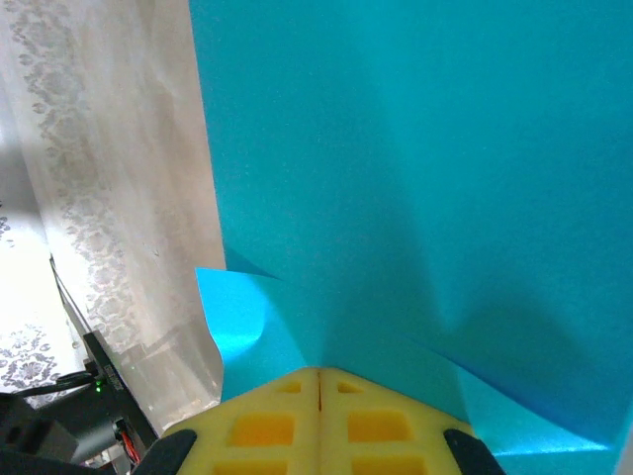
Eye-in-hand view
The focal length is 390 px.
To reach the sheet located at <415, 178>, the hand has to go right.
